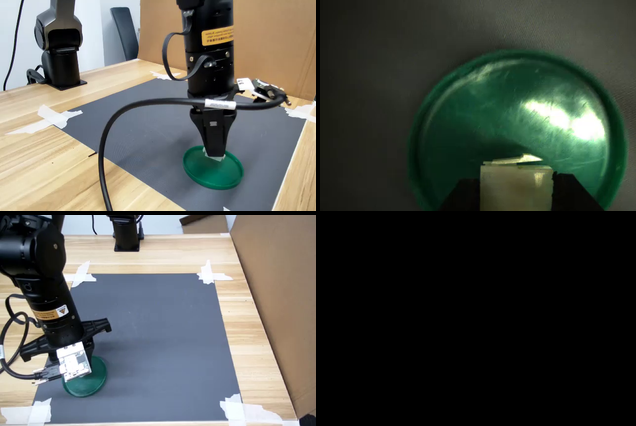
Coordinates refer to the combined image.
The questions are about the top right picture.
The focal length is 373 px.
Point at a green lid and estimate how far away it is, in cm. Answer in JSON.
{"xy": [503, 110], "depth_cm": 15.9}
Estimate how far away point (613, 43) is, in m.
0.161
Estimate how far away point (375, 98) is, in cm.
15.6
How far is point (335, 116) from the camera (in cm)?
15.6
